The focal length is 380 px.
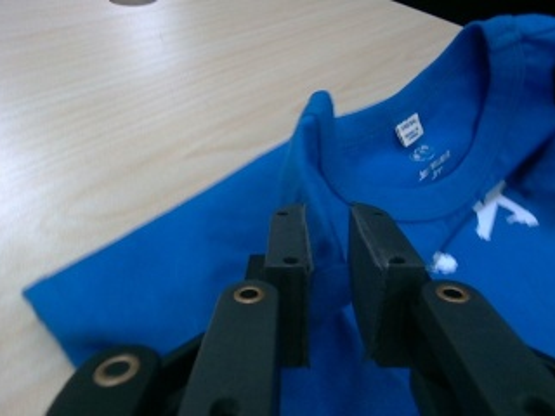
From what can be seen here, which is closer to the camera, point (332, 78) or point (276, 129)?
point (276, 129)

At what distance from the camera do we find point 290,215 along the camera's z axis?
101 millimetres

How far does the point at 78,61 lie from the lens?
0.297 meters

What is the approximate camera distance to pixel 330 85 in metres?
0.297

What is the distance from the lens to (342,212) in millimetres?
169

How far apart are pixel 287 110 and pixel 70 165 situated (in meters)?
0.141

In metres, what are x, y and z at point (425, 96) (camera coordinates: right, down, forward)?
(0.077, -0.058, 0.192)

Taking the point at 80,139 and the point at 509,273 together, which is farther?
the point at 80,139

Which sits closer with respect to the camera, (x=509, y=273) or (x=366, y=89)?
(x=509, y=273)

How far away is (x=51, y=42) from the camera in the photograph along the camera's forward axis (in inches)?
12.48

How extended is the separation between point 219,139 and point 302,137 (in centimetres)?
10.1

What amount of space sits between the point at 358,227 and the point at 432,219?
4.10 inches

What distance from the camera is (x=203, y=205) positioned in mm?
183

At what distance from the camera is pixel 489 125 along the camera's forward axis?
0.196 metres

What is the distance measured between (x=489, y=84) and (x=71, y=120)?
24.7 cm

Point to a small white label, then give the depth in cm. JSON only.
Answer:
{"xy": [410, 130], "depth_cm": 18.9}

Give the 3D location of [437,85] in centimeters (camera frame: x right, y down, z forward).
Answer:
(8.4, -6.4, 19.2)

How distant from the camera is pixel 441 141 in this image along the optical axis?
0.196 m
